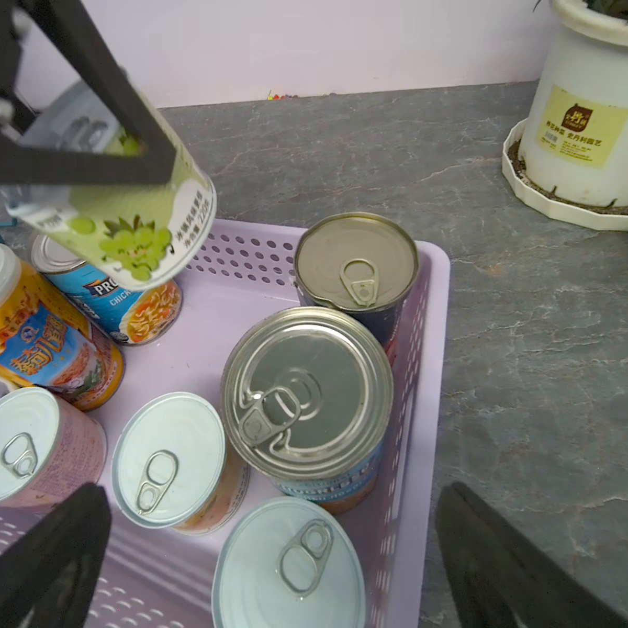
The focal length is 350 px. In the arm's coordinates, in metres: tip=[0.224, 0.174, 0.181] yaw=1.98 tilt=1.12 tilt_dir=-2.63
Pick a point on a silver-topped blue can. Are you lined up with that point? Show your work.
Silver-topped blue can: pixel (307, 402)
Where the gripper would land if it went straight down: (313, 545)
Error right in the picture ≈ 0.006 m
Error up in the picture ≈ 0.052 m
Picture right, in the arm's axes = (cos(yaw), sin(yaw)) = (cos(1.98), sin(1.98)) = (-0.398, 0.917)
Picture up, in the arm's axes = (-sin(yaw), cos(yaw)) = (-0.917, -0.398)
Move = error right × picture right + error up × picture up = 0.006 × (-0.398, 0.917) + 0.052 × (-0.917, -0.398) = (-0.050, -0.015) m
Target = tip + move = (0.224, 0.174) + (-0.050, -0.015) = (0.174, 0.159) m
Length of the move = √((-0.050)² + (-0.015)²) = 0.052 m
Lined up (within 0.02 m)? 0.052 ≥ 0.02, so no
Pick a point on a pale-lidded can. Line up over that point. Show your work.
Pale-lidded can: pixel (286, 559)
Where the gripper would land if it went straight down: (313, 545)
Error right in the picture ≈ -0.014 m
Error up in the picture ≈ -0.005 m
Picture right, in the arm's axes = (cos(yaw), sin(yaw)) = (cos(1.98), sin(1.98)) = (-0.398, 0.917)
Picture up, in the arm's axes = (-sin(yaw), cos(yaw)) = (-0.917, -0.398)
Move = error right × picture right + error up × picture up = -0.014 × (-0.398, 0.917) + (-0.005) × (-0.917, -0.398) = (0.010, -0.011) m
Target = tip + move = (0.224, 0.174) + (0.010, -0.011) = (0.234, 0.163) m
Length of the move = √(0.010² + (-0.011)²) = 0.015 m
Lined up before the move (within 0.02 m)? 0.015 < 0.02, so yes
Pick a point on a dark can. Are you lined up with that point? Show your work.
Dark can: pixel (357, 266)
Where the gripper would land if it went straight down: (313, 545)
Error right in the picture ≈ 0.040 m
Error up in the picture ≈ 0.130 m
Picture right, in the arm's axes = (cos(yaw), sin(yaw)) = (cos(1.98), sin(1.98)) = (-0.398, 0.917)
Picture up, in the arm's axes = (-sin(yaw), cos(yaw)) = (-0.917, -0.398)
Move = error right × picture right + error up × picture up = 0.040 × (-0.398, 0.917) + 0.130 × (-0.917, -0.398) = (-0.135, -0.015) m
Target = tip + move = (0.224, 0.174) + (-0.135, -0.015) = (0.089, 0.159) m
Length of the move = √((-0.135)² + (-0.015)²) = 0.136 m
Lined up (within 0.02 m)? 0.136 ≥ 0.02, so no
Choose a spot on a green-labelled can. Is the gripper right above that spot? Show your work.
Green-labelled can: pixel (133, 228)
Where the gripper would land if it went straight down: (313, 545)
Error right in the picture ≈ -0.052 m
Error up in the picture ≈ 0.090 m
Picture right, in the arm's axes = (cos(yaw), sin(yaw)) = (cos(1.98), sin(1.98)) = (-0.398, 0.917)
Picture up, in the arm's axes = (-sin(yaw), cos(yaw)) = (-0.917, -0.398)
Move = error right × picture right + error up × picture up = -0.052 × (-0.398, 0.917) + 0.090 × (-0.917, -0.398) = (-0.062, -0.084) m
Target = tip + move = (0.224, 0.174) + (-0.062, -0.084) = (0.162, 0.090) m
Length of the move = √((-0.062)² + (-0.084)²) = 0.104 m
Lined up (within 0.02 m)? 0.104 ≥ 0.02, so no
